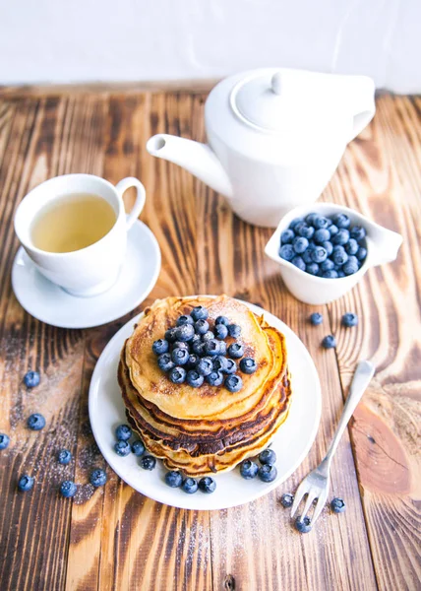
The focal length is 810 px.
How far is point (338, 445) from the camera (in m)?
0.71
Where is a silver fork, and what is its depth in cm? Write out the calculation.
Position in the image: (323, 470)
Edges: (301, 519), (368, 361)
Size in the image = √((368 - 301)² + (519 - 361)²) = 172 px
True size ≈ 14.4 cm
Depth = focal length × true size / size in the image = 810 × 14.4 / 172 = 67.8 cm
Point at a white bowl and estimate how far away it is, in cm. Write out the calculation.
Position in the image: (341, 285)
Edges: (280, 271), (400, 235)
Size in the image = √((400 - 280)² + (271 - 235)²) = 125 px
True size ≈ 11.7 cm
Depth = focal length × true size / size in the image = 810 × 11.7 / 125 = 75.8 cm
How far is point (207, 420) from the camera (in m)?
0.65
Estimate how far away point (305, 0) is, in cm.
94.3
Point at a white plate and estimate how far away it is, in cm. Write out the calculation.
Position in the image: (226, 482)
Edges: (92, 430), (317, 425)
Size in the image = √((317 - 92)² + (430 - 425)²) = 225 px
True size ≈ 18.9 cm
Depth = focal length × true size / size in the image = 810 × 18.9 / 225 = 68.0 cm
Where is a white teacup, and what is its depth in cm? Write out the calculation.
Position in the image: (90, 258)
Edges: (70, 293), (91, 174)
Size in the image = √((91 - 70)² + (293 - 174)²) = 121 px
True size ≈ 11.0 cm
Depth = focal length × true size / size in the image = 810 × 11.0 / 121 = 73.6 cm
